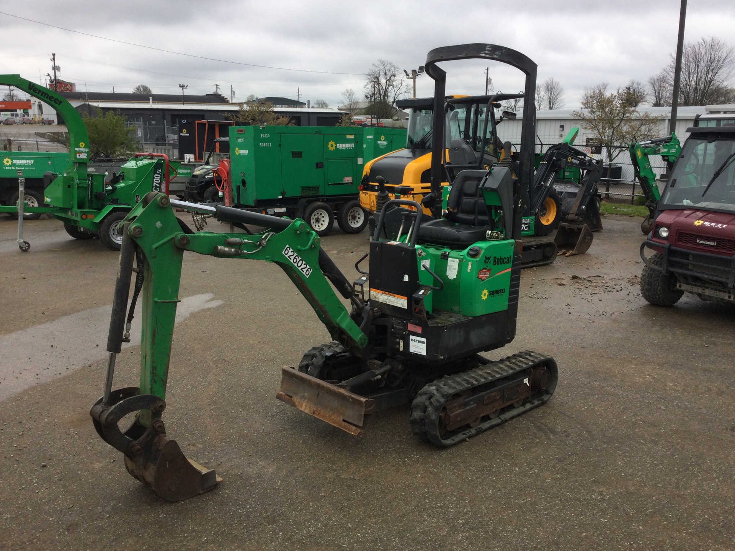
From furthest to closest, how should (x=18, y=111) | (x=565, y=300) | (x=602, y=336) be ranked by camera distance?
1. (x=18, y=111)
2. (x=565, y=300)
3. (x=602, y=336)

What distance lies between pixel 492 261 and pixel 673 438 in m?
2.00

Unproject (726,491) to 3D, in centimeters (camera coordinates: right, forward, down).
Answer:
(241, 406, 145)

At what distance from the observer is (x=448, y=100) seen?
11000 mm

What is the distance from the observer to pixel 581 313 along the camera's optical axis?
8.19 metres

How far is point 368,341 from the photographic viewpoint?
199 inches

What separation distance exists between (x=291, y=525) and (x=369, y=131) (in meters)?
12.5

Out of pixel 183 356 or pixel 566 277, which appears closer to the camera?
pixel 183 356

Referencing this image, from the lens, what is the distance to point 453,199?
5363 mm

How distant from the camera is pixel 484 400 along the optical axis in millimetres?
4824

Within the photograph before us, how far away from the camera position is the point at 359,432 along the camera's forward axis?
4.32 m

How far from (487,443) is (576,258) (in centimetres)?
806

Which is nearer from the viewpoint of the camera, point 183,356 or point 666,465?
point 666,465

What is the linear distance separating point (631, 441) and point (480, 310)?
1.55 meters

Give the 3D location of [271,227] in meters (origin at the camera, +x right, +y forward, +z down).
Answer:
(-0.67, 4.25, -0.34)

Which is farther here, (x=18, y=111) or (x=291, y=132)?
(x=18, y=111)

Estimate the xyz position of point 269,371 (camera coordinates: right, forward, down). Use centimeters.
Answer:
(-98, 606, 96)

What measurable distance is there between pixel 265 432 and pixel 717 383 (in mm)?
4349

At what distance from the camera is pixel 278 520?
3.71 m

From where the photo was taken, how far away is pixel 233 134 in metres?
14.0

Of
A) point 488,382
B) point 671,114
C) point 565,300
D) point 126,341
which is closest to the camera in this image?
point 126,341

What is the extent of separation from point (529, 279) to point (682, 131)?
18240 mm

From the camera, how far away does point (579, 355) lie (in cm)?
662
